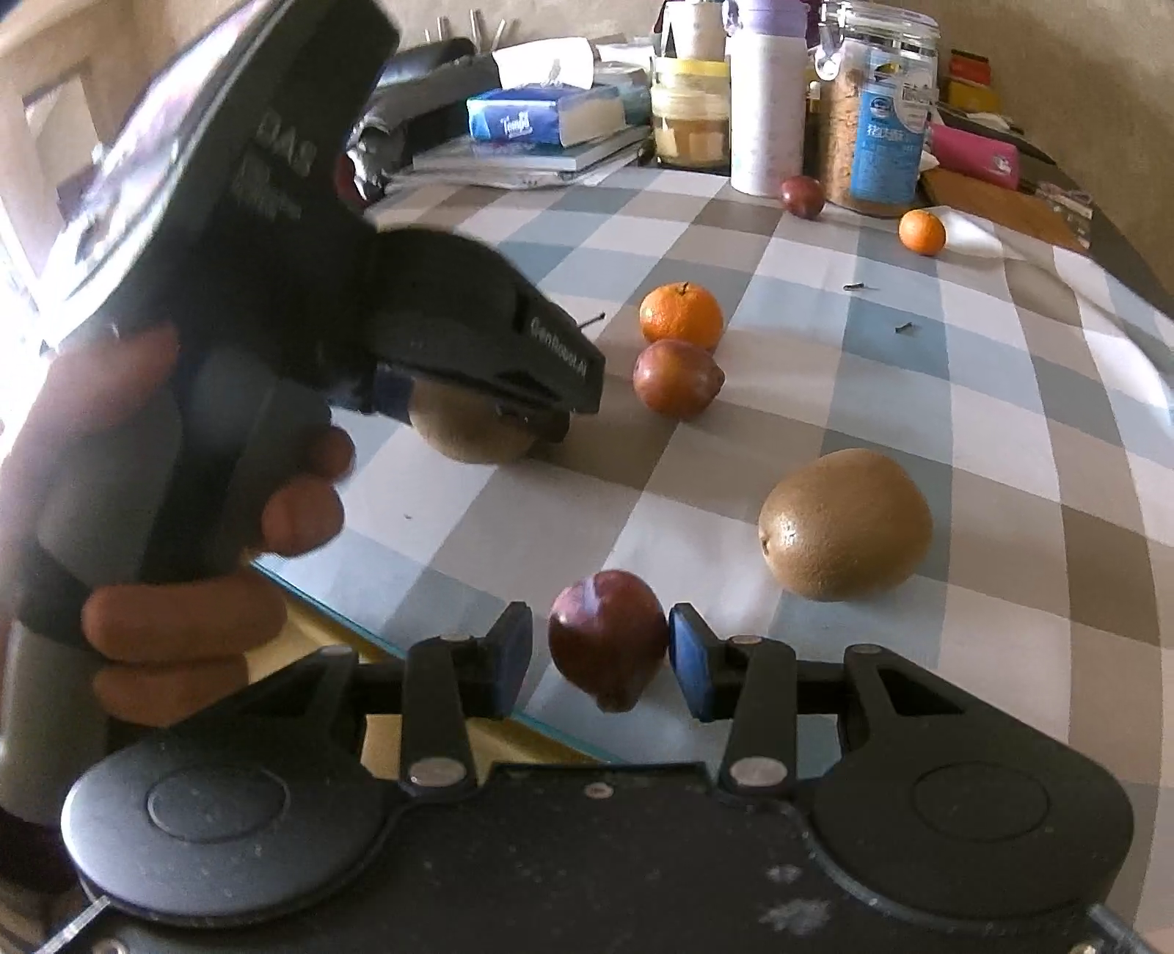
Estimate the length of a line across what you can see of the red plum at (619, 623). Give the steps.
Actual span ≈ 3.0 cm
Edges: (569, 682), (650, 588)
Apparent span = √((650 - 569)² + (682 - 588)²) = 124 px
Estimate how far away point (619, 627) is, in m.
0.121
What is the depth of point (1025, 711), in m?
0.137
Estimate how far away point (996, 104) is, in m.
0.821
